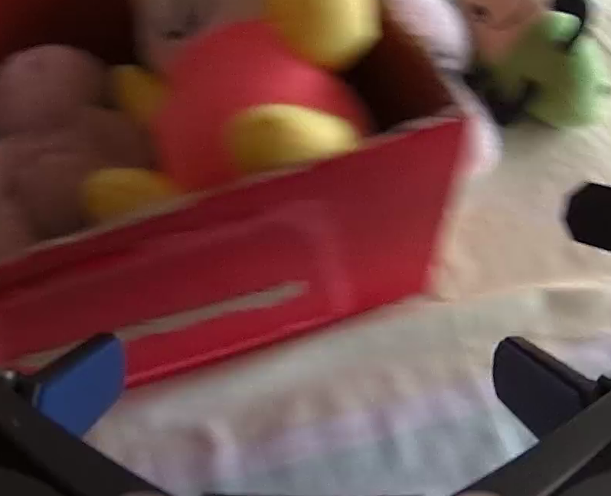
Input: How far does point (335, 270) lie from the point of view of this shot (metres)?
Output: 0.226
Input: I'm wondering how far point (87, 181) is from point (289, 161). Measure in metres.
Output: 0.098
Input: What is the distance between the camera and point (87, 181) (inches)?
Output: 8.6
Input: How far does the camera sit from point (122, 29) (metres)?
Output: 0.298
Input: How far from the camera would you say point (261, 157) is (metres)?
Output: 0.172
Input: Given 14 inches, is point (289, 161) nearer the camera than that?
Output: Yes
